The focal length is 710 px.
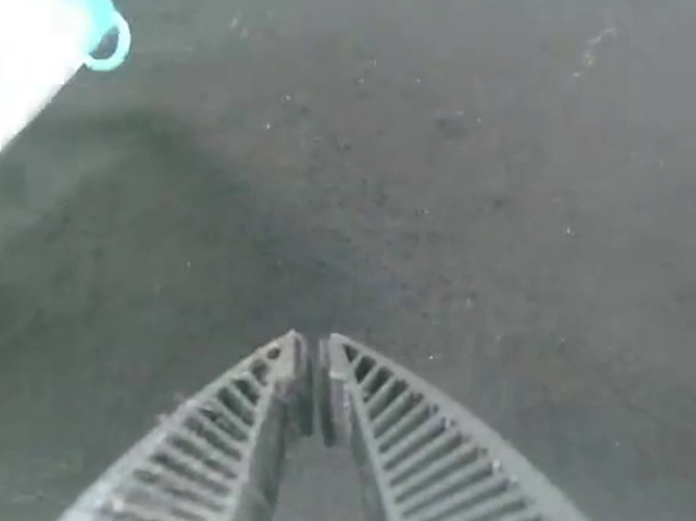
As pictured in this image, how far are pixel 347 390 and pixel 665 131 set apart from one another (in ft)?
0.717

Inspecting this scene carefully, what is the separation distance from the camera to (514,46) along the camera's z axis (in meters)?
0.305

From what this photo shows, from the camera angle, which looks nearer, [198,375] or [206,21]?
[198,375]

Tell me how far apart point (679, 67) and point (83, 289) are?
25.4 cm

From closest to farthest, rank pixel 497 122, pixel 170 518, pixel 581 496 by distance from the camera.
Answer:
pixel 170 518
pixel 581 496
pixel 497 122

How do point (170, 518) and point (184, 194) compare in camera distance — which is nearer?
point (170, 518)

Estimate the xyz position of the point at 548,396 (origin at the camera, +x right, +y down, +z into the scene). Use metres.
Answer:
(0.065, 0.044, 0.228)

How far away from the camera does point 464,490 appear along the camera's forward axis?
0.094 metres

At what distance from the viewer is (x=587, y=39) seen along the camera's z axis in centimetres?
30.6

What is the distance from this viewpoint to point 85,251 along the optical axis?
0.258 metres

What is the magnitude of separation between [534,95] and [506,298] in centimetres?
9.6

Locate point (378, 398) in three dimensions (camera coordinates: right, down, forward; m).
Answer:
(0.005, 0.022, 0.114)

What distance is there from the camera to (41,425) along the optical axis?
225mm

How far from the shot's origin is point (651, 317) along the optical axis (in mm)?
240

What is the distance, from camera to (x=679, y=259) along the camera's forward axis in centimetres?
25.0

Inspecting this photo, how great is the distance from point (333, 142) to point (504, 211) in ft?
0.239

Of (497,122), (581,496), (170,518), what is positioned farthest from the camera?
(497,122)

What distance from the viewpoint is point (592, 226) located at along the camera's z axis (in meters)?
0.258

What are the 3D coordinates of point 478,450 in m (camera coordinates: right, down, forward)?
(0.019, 0.027, 0.101)

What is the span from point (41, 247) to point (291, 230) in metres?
0.089

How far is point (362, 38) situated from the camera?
309 mm

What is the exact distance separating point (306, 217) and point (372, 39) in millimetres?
95

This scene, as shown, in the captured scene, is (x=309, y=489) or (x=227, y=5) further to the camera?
(x=227, y=5)
